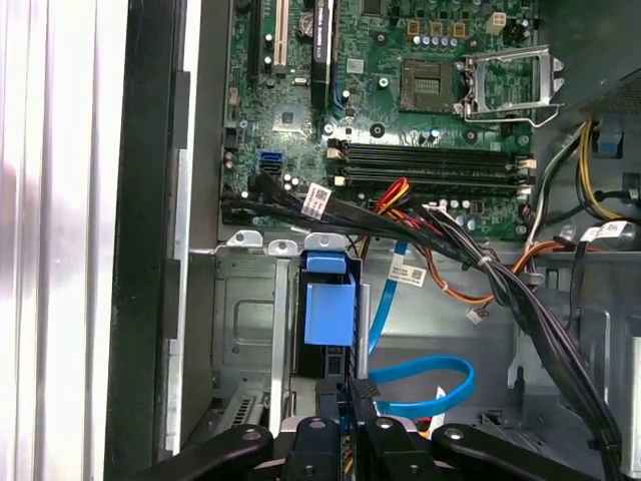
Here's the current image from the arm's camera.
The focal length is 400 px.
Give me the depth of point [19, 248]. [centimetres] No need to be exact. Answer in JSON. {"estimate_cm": 32}
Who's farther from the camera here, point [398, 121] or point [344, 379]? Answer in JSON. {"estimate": "point [398, 121]"}
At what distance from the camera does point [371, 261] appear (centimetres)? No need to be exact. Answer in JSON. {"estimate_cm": 32}
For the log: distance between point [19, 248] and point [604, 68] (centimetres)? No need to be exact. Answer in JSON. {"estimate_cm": 45}
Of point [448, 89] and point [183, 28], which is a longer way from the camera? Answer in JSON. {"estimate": "point [448, 89]"}
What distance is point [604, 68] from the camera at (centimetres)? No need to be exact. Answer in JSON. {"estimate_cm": 25}
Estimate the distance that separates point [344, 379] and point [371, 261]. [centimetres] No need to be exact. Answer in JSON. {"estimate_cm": 16}
